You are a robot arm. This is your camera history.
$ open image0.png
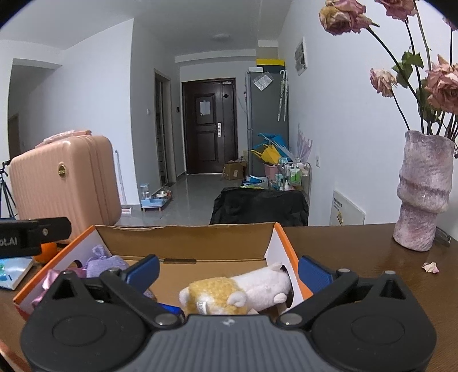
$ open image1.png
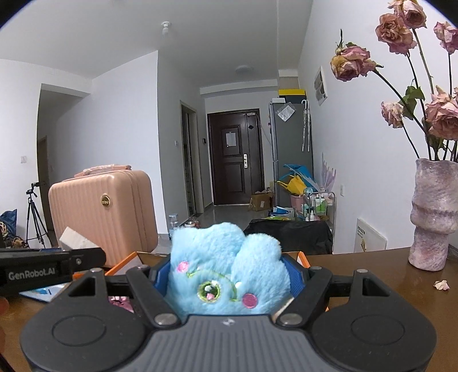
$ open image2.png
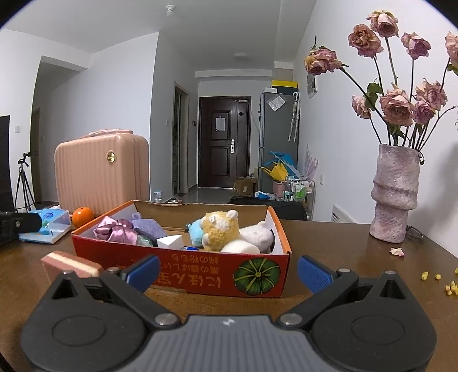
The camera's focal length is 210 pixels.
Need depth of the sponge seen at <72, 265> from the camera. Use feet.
Roughly 0.6 feet from the viewpoint.

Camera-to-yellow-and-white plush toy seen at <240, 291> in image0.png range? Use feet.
Around 0.5 feet.

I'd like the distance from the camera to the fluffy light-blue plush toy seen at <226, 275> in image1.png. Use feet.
Roughly 0.4 feet from the viewpoint.

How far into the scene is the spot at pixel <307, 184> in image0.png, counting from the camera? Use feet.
5.9 feet, roughly.

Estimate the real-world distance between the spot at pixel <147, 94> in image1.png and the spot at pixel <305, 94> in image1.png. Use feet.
It comes to 7.1 feet.

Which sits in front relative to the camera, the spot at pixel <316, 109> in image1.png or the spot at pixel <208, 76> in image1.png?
Pretty sure it's the spot at pixel <316, 109> in image1.png.

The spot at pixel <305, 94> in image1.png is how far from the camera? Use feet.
Depth: 8.4 feet.

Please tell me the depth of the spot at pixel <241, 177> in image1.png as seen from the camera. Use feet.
The camera is 15.4 feet from the spot at pixel <241, 177> in image1.png.

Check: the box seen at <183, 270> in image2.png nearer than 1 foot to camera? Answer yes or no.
yes

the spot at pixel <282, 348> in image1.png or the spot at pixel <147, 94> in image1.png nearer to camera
The spot at pixel <282, 348> in image1.png sits closer.

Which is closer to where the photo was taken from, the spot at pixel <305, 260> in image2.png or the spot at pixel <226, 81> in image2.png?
The spot at pixel <305, 260> in image2.png, it seems.

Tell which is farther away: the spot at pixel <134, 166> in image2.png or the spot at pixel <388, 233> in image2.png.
The spot at pixel <134, 166> in image2.png, it's more distant.

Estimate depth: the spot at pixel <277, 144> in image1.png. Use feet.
That's 9.0 feet.

